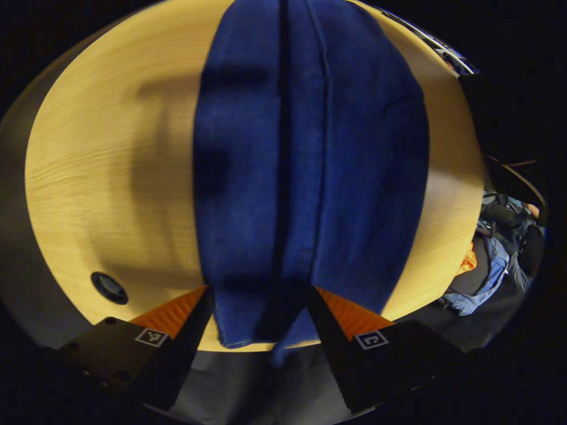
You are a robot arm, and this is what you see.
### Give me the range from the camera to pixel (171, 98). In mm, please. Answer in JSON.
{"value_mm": 122}

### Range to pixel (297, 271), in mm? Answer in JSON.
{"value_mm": 184}

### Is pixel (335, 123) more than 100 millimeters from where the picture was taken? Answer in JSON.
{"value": true}

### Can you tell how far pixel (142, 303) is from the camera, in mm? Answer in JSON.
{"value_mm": 168}

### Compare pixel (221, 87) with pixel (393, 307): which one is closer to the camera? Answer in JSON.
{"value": "pixel (221, 87)"}

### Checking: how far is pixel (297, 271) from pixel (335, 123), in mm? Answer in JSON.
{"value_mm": 168}

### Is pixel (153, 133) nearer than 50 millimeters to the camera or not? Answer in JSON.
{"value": false}

